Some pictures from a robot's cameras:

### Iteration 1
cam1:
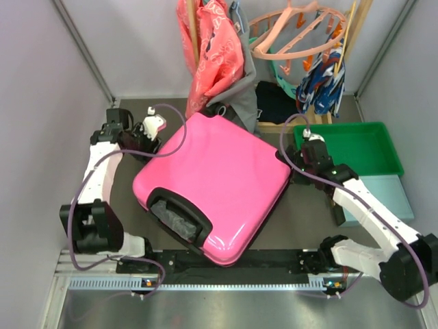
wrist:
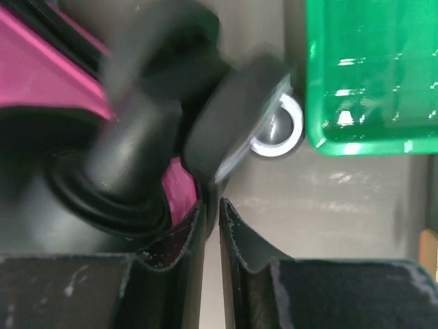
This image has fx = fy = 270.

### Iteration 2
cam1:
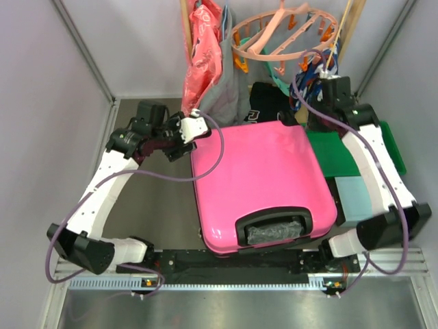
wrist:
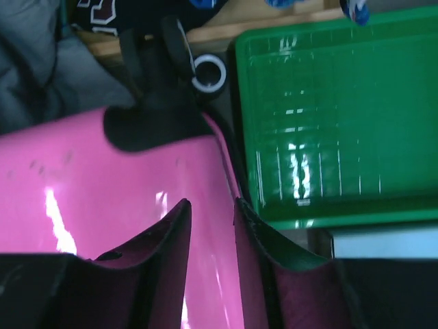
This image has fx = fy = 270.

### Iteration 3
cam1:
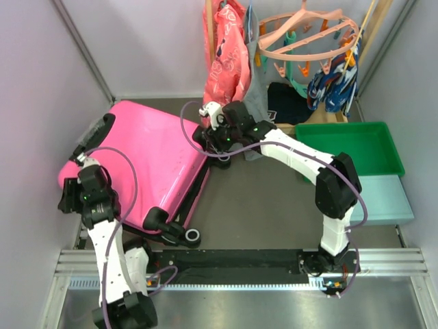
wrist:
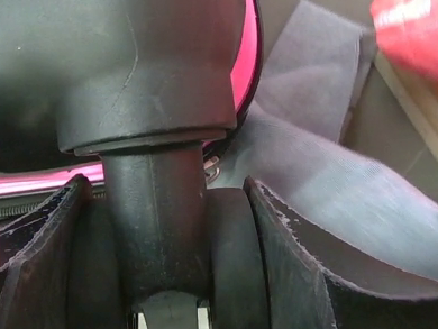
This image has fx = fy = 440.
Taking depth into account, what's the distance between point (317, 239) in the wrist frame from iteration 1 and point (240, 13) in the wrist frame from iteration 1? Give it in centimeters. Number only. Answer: 22.5
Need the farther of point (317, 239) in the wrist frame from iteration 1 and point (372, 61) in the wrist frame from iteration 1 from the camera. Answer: point (317, 239) in the wrist frame from iteration 1
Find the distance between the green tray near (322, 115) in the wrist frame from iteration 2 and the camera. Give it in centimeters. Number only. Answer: 37.7
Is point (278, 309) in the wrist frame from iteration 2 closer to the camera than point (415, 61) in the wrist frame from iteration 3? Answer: Yes.
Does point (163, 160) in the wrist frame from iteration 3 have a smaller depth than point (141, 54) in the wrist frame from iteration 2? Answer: Yes.
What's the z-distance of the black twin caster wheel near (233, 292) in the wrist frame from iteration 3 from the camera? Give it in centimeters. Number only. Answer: 10.4
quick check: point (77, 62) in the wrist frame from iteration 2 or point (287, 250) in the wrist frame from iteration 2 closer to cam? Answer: point (287, 250) in the wrist frame from iteration 2
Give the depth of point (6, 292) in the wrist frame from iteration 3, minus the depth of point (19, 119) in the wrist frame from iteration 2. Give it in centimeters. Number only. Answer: -24.0
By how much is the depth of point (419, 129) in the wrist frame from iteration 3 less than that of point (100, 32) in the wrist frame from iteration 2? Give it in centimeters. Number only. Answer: 5.4
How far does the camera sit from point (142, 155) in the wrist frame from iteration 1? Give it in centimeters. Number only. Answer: 12.6
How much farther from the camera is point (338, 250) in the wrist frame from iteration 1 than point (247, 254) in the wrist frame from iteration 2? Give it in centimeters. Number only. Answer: 17.0
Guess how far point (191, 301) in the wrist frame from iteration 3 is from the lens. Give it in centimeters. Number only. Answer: 10.1
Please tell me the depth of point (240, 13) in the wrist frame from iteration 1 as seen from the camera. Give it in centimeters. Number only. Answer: 24.3
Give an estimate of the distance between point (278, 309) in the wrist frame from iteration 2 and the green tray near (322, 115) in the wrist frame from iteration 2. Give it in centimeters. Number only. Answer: 36.1
